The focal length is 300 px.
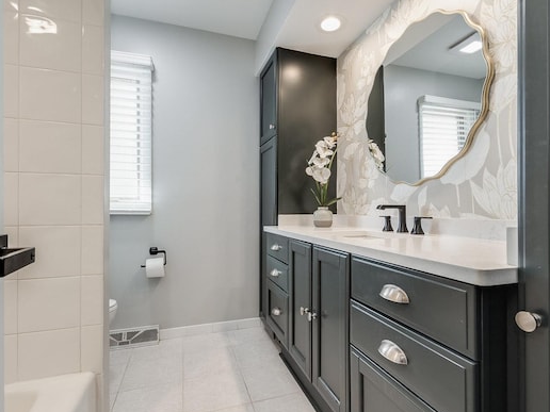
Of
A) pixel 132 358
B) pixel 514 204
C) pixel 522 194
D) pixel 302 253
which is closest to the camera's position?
pixel 522 194

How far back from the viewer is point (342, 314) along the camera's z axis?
1.21 m

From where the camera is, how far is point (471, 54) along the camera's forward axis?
4.13 ft

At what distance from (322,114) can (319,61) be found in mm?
423

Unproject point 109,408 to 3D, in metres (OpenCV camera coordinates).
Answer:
(-0.79, 0.97, 1.50)

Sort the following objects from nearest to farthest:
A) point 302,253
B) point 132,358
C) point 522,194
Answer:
point 522,194 < point 302,253 < point 132,358

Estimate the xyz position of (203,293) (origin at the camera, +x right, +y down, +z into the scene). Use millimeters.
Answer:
(-586, 719, 2543)

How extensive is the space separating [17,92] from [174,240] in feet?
4.83

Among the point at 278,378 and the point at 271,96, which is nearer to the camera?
the point at 278,378

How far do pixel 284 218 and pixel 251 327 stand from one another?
105 cm

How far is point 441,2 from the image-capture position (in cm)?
141

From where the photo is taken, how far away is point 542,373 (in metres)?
0.63

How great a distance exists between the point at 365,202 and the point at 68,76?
1.71 metres

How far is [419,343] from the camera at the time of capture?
0.82 meters

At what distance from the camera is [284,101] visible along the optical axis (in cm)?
224

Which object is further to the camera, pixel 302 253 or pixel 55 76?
pixel 302 253

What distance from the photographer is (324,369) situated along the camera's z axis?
1.39 meters

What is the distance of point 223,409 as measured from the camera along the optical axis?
1.56 meters

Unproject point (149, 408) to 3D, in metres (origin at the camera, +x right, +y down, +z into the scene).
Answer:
(-0.63, 1.03, 1.59)

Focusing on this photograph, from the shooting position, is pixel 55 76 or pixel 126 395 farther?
pixel 126 395

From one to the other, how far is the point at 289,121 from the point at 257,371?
1.70 m

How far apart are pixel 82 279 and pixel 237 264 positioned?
144cm

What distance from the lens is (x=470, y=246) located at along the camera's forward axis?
3.52ft
